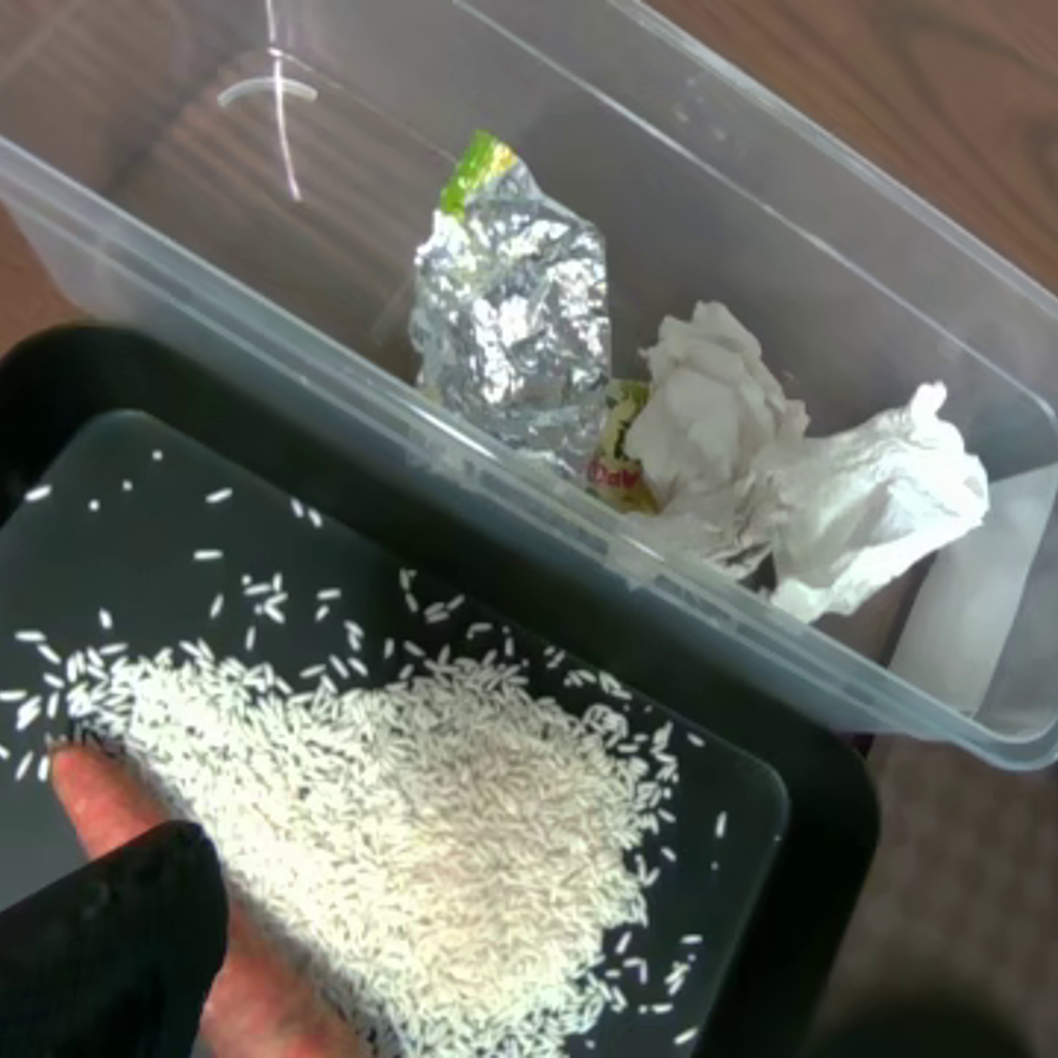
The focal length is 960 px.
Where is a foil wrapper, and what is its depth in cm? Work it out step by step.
Pixel: (512, 260)
Endpoints: (421, 250), (610, 345)
Size in the image = sqrt((610 - 421)^2 + (345 - 250)^2) = 212 px
Physical size: about 6.3 cm
Depth = focal length * physical size / size in the image = 960 * 6.3 / 212 = 28.5 cm
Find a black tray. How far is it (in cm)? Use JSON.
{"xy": [101, 412], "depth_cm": 27.0}
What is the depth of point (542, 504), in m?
0.215
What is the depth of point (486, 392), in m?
0.288
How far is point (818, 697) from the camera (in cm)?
26.4
